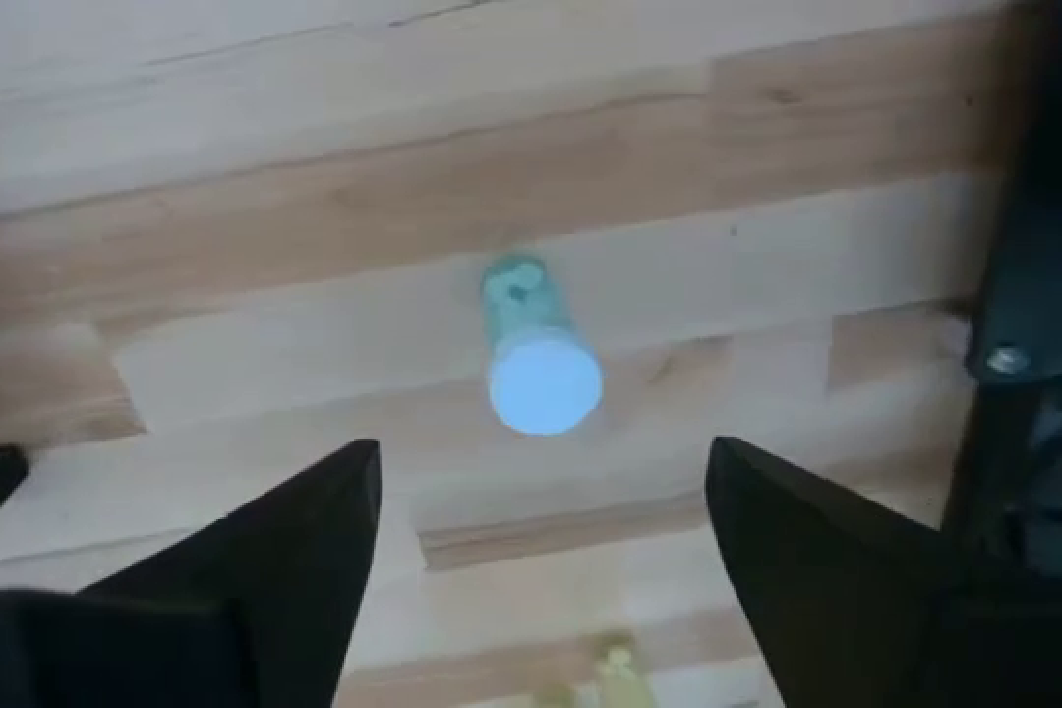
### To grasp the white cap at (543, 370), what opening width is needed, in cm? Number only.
2.6

